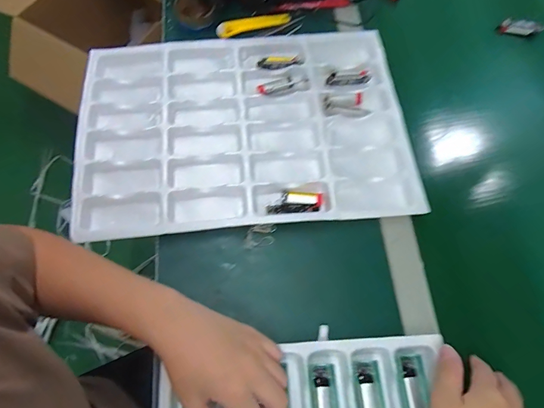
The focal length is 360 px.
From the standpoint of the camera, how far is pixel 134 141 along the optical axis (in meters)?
0.504

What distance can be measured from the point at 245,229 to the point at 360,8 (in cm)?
45.4

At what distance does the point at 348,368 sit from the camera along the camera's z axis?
405 mm

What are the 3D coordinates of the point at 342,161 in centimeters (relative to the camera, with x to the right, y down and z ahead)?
(9.9, -6.0, 51.2)

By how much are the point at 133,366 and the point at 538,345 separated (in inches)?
22.81

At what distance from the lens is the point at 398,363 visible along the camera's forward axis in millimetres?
415

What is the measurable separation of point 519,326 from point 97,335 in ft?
3.591

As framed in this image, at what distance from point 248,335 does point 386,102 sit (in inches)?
15.25

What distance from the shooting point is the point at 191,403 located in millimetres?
344

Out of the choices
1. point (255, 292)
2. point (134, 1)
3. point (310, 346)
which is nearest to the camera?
point (310, 346)

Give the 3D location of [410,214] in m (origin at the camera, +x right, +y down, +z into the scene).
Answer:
(0.180, 0.014, 0.480)

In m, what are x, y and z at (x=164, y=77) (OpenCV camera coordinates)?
(-0.164, -0.192, 0.536)

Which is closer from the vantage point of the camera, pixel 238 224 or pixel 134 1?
pixel 238 224

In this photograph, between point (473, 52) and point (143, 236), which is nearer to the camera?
point (143, 236)

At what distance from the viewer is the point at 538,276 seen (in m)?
0.508

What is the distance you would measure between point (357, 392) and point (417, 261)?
18.0 cm

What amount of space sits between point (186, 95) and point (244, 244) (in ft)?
0.823

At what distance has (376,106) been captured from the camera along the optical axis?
0.549m

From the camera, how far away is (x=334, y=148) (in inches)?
20.28

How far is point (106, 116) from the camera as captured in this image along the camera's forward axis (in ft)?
1.669

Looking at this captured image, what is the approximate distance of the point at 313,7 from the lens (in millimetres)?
642

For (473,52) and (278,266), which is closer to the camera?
(278,266)

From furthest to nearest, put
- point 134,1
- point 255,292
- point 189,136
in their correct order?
point 134,1 → point 189,136 → point 255,292
